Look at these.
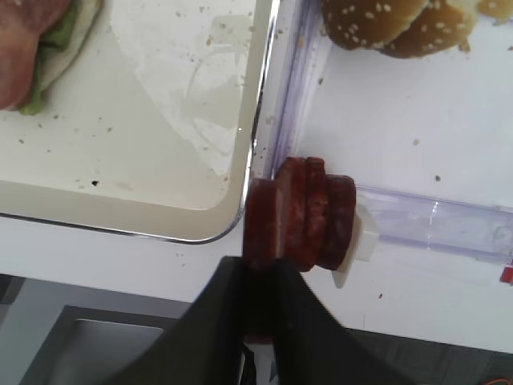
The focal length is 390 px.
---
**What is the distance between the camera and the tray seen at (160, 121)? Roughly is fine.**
around 23 centimeters

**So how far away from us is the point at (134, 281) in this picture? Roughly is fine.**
around 27 centimeters

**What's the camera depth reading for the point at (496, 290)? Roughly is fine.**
around 27 centimeters

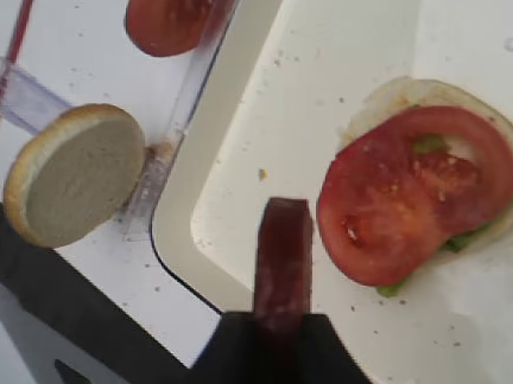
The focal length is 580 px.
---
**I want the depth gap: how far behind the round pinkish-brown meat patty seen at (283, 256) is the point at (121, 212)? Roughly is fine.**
around 26 centimeters

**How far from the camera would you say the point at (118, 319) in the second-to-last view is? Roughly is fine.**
around 48 centimeters

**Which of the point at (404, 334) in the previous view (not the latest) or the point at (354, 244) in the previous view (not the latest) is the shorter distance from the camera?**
the point at (354, 244) in the previous view (not the latest)

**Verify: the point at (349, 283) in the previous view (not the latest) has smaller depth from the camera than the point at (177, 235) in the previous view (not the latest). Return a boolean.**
false

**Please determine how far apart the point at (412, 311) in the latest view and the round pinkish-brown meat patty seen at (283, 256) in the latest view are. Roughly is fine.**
around 19 centimeters

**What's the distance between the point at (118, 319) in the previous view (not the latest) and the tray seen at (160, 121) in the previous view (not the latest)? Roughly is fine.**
around 35 centimeters

